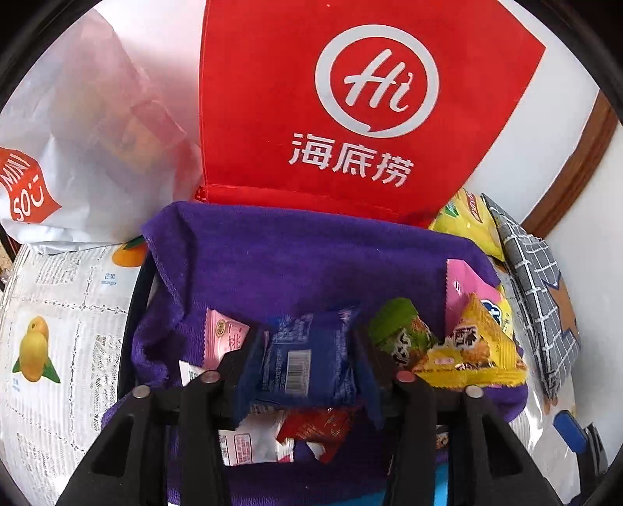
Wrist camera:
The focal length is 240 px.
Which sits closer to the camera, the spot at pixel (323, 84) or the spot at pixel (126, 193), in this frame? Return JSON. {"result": "spot at pixel (323, 84)"}
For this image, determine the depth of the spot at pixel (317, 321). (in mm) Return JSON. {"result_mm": 113}
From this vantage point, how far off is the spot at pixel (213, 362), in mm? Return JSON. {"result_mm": 124}
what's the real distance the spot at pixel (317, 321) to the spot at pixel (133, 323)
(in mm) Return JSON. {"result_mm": 114}
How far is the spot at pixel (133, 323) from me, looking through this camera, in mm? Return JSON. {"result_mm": 118}
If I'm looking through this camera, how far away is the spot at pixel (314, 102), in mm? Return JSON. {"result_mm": 125}
